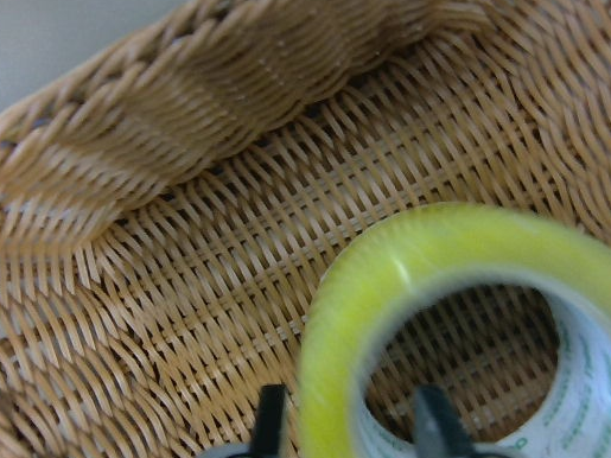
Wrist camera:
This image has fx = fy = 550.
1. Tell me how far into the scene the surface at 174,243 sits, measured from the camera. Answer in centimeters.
Around 23.6 centimeters.
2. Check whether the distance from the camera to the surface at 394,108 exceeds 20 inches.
No.
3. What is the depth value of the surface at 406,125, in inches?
Around 8.9 inches.
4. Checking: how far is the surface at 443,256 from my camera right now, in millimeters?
Around 173 millimeters.
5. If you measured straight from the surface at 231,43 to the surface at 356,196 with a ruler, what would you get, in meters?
Around 0.083 meters.
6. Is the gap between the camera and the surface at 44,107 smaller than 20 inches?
Yes.
